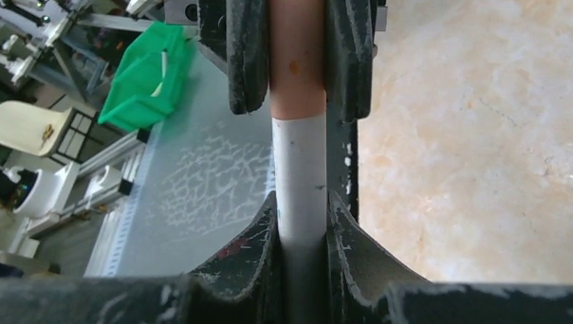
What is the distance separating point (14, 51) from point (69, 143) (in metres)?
0.830

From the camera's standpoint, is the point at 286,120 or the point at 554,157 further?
the point at 554,157

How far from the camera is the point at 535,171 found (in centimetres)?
30.1

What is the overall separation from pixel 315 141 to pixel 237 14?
3.6 centimetres

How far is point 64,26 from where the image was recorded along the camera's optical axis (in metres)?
2.685

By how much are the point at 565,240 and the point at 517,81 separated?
146mm

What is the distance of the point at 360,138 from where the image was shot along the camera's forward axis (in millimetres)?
449

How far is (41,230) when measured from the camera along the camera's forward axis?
0.973 metres

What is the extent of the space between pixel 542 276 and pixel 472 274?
4.8 cm

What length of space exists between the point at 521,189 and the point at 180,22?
278mm

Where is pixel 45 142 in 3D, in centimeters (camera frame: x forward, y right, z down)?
(336.9, -189.3, -15.8)

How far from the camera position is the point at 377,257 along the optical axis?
0.284 ft

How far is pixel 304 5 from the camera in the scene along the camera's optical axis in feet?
0.256

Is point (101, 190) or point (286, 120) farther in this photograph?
point (101, 190)

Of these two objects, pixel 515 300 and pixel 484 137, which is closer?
pixel 515 300

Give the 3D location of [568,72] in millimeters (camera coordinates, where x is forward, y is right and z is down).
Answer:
(313, 231, -73)

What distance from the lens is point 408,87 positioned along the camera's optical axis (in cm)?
43.3

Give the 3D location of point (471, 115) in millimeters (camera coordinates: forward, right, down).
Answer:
(362, 170, -43)

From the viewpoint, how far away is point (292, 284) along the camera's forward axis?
10.6cm

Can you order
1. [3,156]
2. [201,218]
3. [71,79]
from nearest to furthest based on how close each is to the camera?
[201,218] < [71,79] < [3,156]

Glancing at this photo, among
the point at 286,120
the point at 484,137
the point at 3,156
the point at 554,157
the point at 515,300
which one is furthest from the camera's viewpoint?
the point at 3,156

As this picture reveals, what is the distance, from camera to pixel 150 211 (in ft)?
2.347

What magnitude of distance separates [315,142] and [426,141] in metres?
0.317
